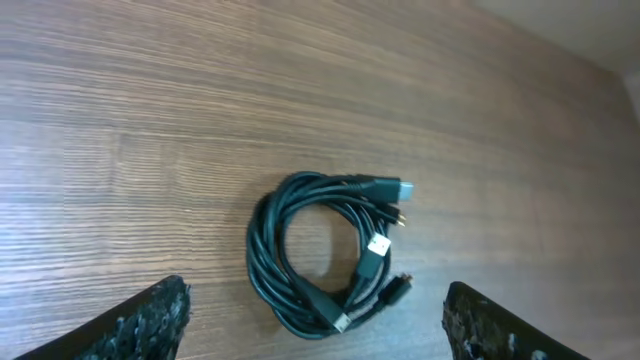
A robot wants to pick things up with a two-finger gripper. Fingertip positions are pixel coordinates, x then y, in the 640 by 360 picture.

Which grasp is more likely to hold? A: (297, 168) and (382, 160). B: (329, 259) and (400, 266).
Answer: B

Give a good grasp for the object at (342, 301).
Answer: [[326, 264], [399, 259]]

